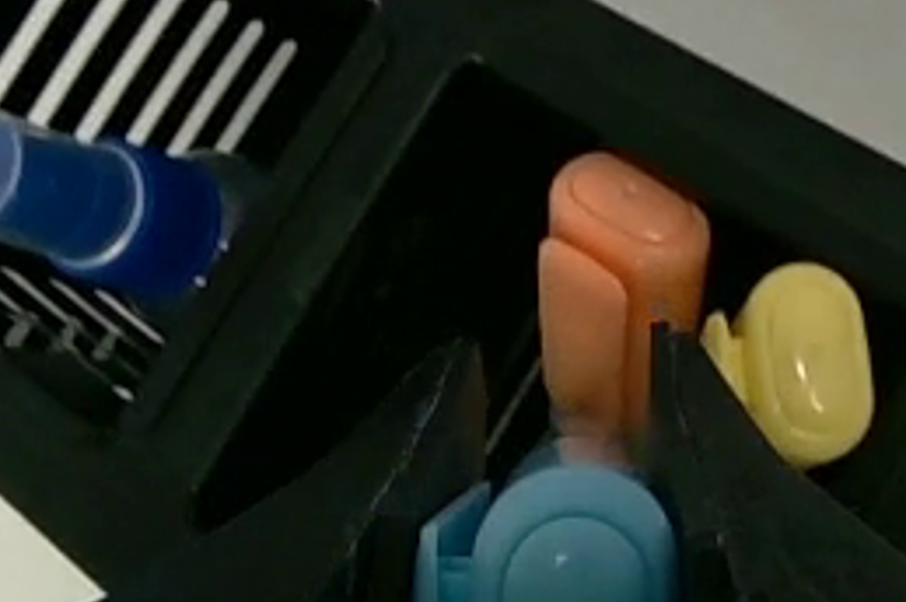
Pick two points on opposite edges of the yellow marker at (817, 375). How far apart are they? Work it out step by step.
True size ≈ 2.2 cm
Opposite edges: (757, 286), (860, 440)
Size in pixels = √((860 - 757)² + (440 - 286)²) = 185 px
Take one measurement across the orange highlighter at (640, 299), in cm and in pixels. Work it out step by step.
True size ≈ 2.3 cm
Opposite edges: (538, 286), (702, 307)
Size in pixels = √((702 - 538)² + (307 - 286)²) = 165 px
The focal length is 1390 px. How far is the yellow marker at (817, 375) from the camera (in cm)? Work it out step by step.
Depth = focal length · true size / size in pixels = 1390 · 2.2 / 185 = 16.5 cm
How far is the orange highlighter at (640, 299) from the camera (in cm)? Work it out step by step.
Depth = focal length · true size / size in pixels = 1390 · 2.3 / 165 = 19.4 cm
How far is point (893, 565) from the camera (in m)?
0.087
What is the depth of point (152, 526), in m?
0.193
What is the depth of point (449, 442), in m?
0.117
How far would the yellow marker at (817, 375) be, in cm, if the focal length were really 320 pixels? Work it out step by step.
Depth = focal length · true size / size in pixels = 320 · 2.2 / 185 = 3.8 cm
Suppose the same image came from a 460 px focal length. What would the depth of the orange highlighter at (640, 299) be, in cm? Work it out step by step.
Depth = focal length · true size / size in pixels = 460 · 2.3 / 165 = 6.4 cm
